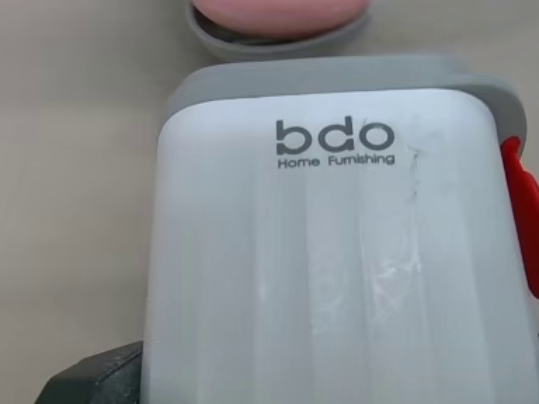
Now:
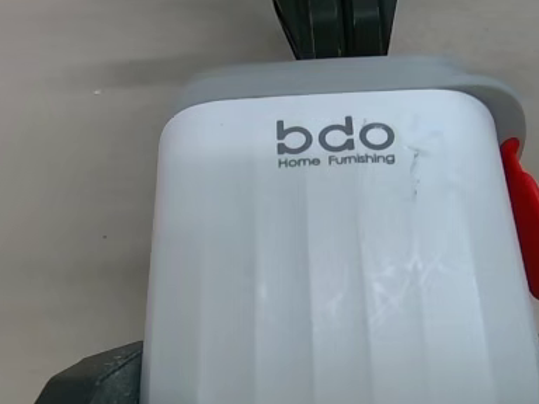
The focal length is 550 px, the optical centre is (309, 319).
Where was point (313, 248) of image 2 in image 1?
moved
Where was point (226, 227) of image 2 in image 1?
moved
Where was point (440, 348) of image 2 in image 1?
moved
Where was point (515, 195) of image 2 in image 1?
on the gripper
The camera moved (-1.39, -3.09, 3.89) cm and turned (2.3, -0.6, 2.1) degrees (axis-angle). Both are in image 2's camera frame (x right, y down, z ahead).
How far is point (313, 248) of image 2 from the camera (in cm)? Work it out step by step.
Match in image 1: it moved, so can't triangulate
Depth by eye ≈ 8.0 cm
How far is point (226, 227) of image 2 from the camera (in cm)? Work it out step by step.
Match in image 1: it moved, so can't triangulate
Depth by eye ≈ 8.3 cm
